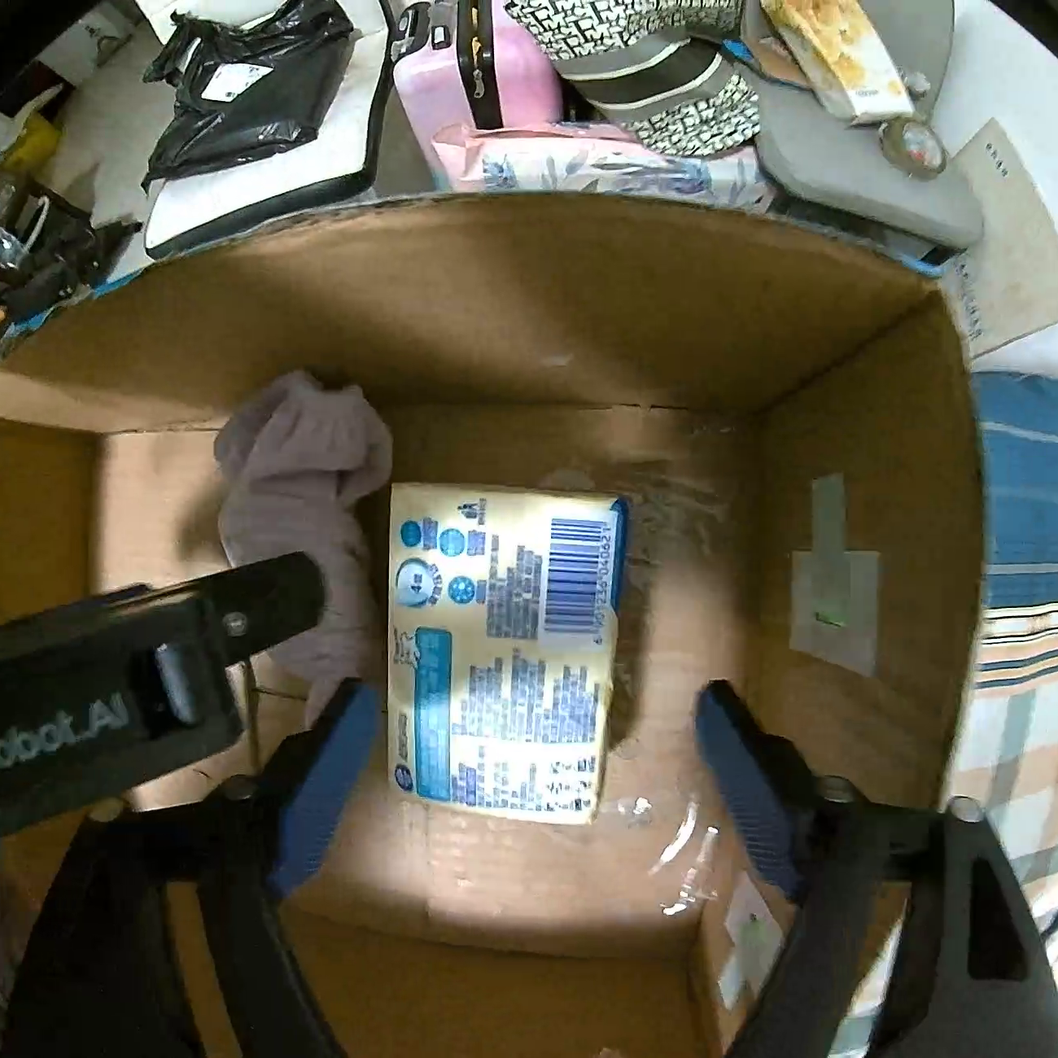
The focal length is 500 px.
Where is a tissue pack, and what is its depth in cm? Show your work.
Position in the image: (506, 644)
Edge pixels: (388, 645), (614, 662)
Size in pixels = sqrt((614 - 388)^2 + (662 - 645)^2) = 227 px
Physical size ≈ 5.8 cm
Depth = focal length * physical size / size in pixels = 500 * 5.8 / 227 = 12.8 cm
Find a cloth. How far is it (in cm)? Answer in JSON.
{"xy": [303, 497], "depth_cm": 13.4}
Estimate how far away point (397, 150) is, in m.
0.557
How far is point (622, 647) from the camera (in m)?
0.167
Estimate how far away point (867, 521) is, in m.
0.097
